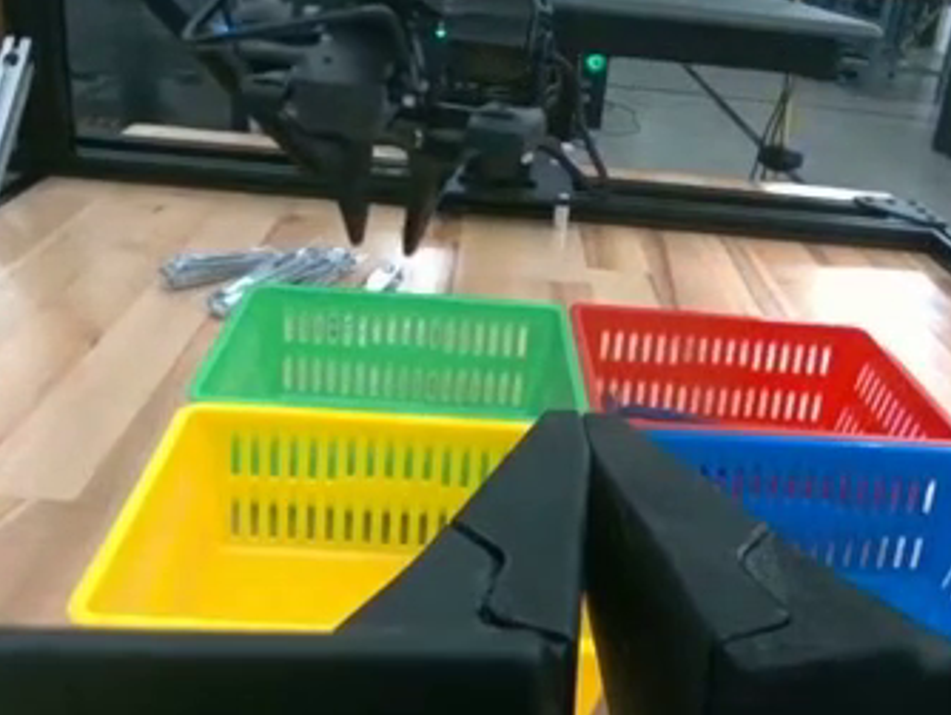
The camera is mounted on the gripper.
Q1. depth of the green tray at (323,348)
Use a full sentence.
A1. Along the camera's viewing axis, the green tray at (323,348) is 44.6 cm out.

Q2. how far is the yellow tray at (291,499) off the gripper line vertically in the hand cam
Use a full sentence.
A2. The TCP, moving up or down in the tool frame to center on the yellow tray at (291,499), needs to go 13.8 cm down.

Q3. What's the sideways correction so the jaws line up with the green tray at (323,348)? Use a full sentence.
A3. Lining my fingers up with the green tray at (323,348) takes a sideways move of 10.0 cm left.

Q4. If the gripper were to line up with the yellow tray at (291,499), would it shift left or right? Tell me briefly.
A4. The yellow tray at (291,499) lies to the gripper's left.

Q5. Is the separation between the blue tray at (909,514) and the tool tip below 50 cm? Write 1 for yes and 0 for no.
A5. 1

